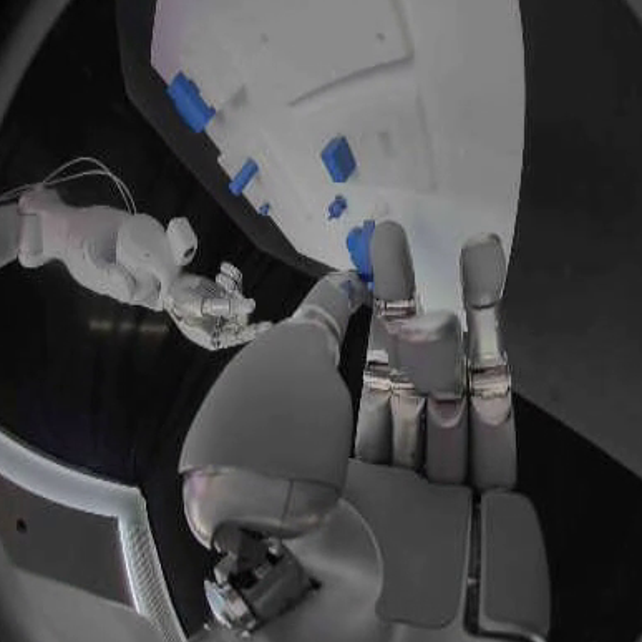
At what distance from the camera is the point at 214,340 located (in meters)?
0.34

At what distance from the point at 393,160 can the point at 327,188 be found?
0.294ft

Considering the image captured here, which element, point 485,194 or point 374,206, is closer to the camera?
point 485,194

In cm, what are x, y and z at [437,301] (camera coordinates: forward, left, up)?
(22.5, -12.6, 1.8)

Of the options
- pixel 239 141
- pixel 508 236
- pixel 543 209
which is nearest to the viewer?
pixel 543 209

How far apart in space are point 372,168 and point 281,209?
19.5 centimetres

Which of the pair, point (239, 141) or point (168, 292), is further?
point (168, 292)

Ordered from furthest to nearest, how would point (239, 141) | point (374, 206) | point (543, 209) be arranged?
1. point (239, 141)
2. point (374, 206)
3. point (543, 209)

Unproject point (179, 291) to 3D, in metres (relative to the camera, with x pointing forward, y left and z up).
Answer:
(0.318, 0.220, 0.038)

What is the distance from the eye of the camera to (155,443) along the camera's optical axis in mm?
999

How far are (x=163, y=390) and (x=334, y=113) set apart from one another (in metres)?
1.23

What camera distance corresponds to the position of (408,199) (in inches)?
5.91

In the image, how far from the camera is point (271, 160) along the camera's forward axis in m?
0.23

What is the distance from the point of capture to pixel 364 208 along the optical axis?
19.8 centimetres

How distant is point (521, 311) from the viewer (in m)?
0.14

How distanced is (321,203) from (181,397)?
3.703ft

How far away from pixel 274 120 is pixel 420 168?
0.13 meters

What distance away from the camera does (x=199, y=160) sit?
1.389 feet

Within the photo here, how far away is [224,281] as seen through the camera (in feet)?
1.11

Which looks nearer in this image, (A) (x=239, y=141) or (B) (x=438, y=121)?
(B) (x=438, y=121)

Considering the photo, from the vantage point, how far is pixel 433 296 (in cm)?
22.2

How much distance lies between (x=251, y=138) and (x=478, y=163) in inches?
8.82

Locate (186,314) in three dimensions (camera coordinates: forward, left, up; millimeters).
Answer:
(313, 204, 9)
